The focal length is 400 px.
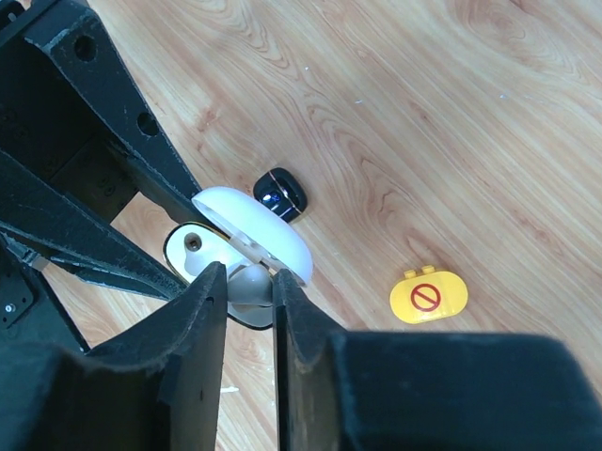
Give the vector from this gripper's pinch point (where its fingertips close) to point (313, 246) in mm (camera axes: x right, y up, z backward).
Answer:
(31, -4, -258)

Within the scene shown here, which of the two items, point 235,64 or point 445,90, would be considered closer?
point 445,90

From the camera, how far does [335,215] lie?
403mm

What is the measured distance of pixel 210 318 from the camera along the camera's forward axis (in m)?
0.110

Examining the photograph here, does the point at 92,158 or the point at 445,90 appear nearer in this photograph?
the point at 92,158

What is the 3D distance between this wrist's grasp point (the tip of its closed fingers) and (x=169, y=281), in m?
0.032

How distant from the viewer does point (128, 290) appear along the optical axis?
0.178 m

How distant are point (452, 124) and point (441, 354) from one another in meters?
0.386

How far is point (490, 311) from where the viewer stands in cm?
37.4

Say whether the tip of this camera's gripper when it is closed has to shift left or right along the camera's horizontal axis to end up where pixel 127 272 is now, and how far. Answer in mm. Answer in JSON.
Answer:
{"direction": "left", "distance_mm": 45}

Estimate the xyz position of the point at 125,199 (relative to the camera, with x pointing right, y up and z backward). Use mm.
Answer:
(-88, 13, -195)

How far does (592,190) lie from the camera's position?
360 mm

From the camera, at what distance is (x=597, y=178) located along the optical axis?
0.359 metres

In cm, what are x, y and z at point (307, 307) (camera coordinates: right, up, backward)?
(0.1, -2.0, -10.0)

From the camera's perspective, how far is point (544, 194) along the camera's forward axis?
36.7 cm

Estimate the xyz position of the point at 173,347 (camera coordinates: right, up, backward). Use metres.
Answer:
(-0.024, -0.023, -0.075)

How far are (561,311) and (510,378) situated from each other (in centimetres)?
39.3

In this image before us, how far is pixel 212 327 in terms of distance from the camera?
4.47 inches

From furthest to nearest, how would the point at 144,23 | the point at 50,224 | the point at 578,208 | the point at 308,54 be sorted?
the point at 144,23 → the point at 308,54 → the point at 578,208 → the point at 50,224

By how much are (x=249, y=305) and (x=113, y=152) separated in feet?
0.285

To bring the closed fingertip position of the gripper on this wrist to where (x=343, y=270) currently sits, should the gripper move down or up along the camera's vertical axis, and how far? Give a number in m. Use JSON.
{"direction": "down", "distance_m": 0.026}

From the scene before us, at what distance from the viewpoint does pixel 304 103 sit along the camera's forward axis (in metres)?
0.412

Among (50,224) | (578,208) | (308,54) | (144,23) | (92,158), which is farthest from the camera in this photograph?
(144,23)

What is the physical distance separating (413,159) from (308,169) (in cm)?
10.1

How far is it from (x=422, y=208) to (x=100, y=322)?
0.379 metres

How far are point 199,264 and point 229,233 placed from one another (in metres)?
0.016

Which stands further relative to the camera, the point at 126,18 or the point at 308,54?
the point at 126,18
